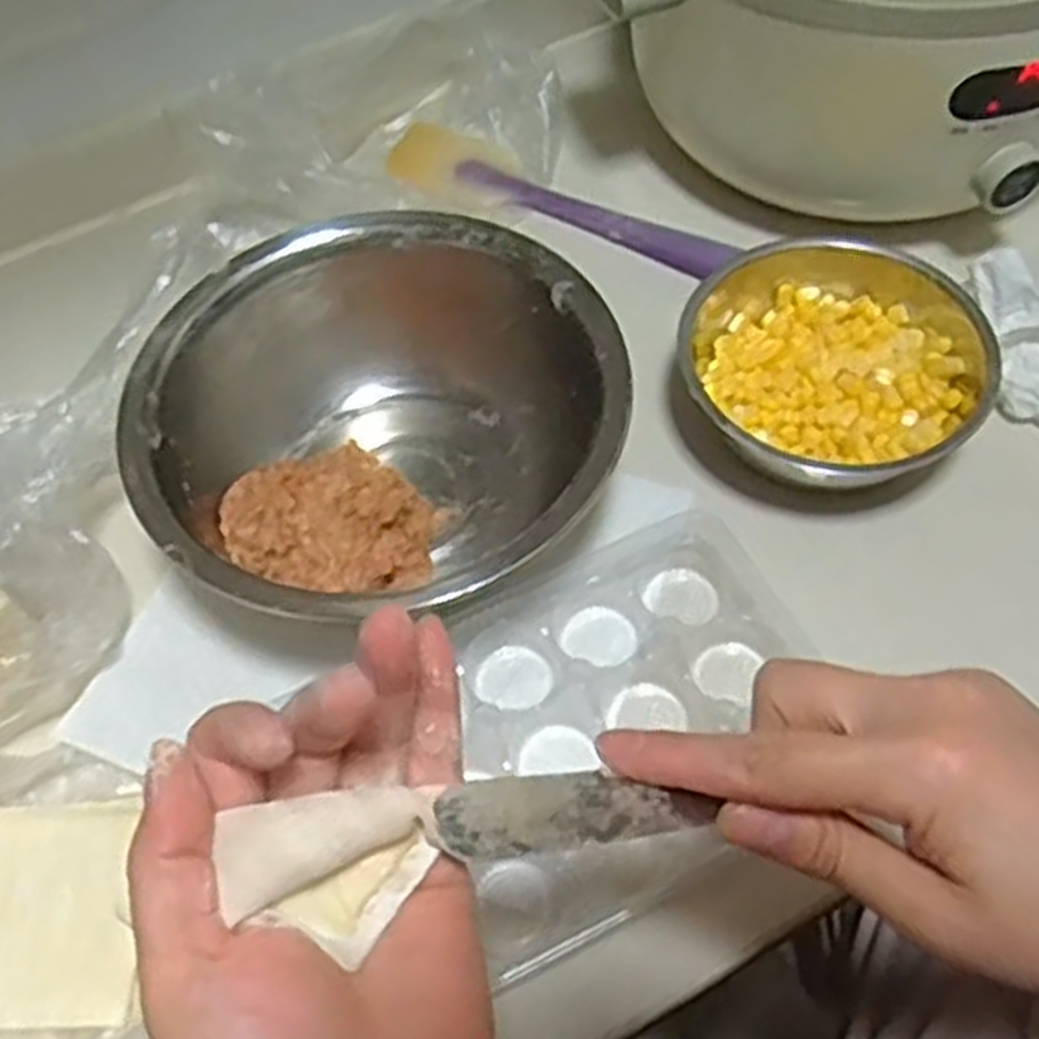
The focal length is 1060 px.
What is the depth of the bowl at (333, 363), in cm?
49.3
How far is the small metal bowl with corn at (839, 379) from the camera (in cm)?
51.2
